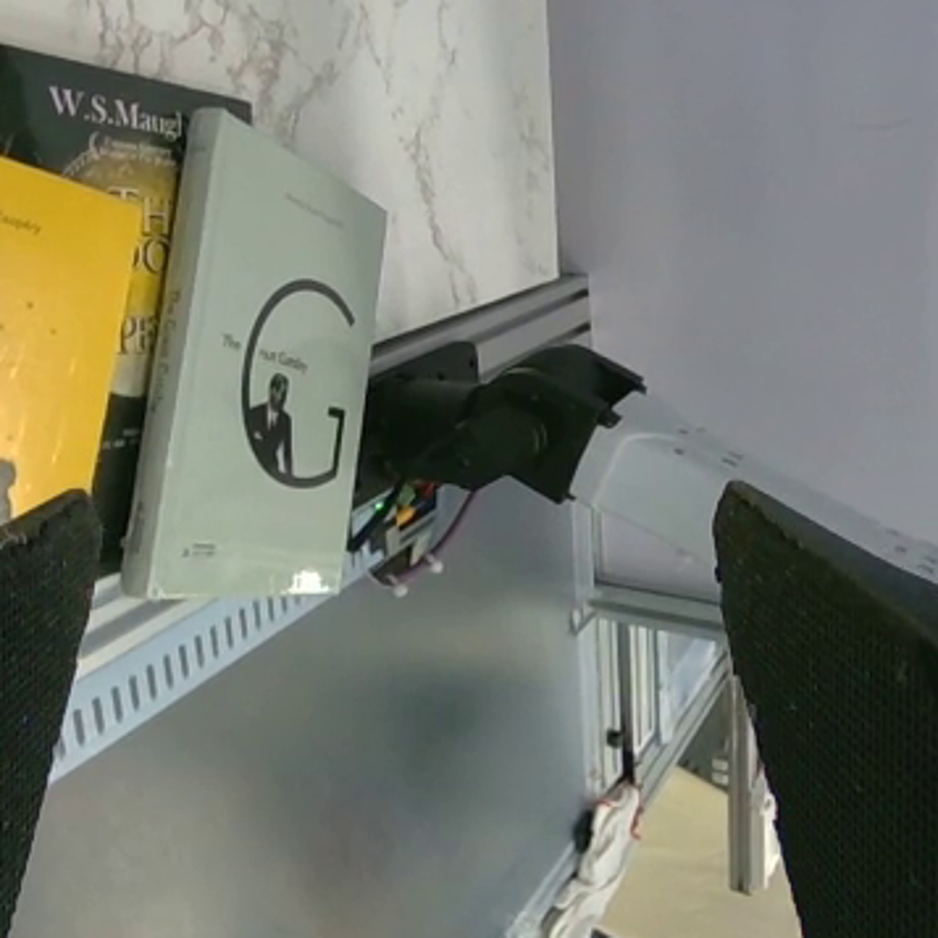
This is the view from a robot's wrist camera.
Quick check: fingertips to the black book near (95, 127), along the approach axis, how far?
27.1 centimetres
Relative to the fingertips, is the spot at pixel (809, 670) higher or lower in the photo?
lower
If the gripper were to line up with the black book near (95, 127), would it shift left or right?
left
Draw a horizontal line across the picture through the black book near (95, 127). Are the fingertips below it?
yes
